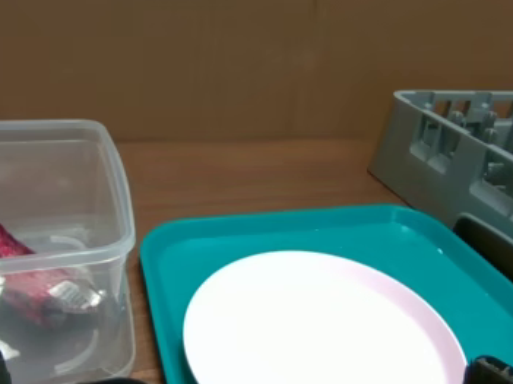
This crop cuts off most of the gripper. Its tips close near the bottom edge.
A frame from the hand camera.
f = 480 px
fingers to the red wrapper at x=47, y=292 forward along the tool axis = 130 millimeters
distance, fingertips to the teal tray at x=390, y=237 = 406 millimeters
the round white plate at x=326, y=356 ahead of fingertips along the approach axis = 173 millimeters
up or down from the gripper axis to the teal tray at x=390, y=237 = down
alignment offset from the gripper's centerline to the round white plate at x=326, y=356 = 60 millimeters to the right; 159 millimeters down
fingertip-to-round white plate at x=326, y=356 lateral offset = 60 millimeters to the right
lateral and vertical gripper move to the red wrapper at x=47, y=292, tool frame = 99 millimeters to the left; 76 millimeters down
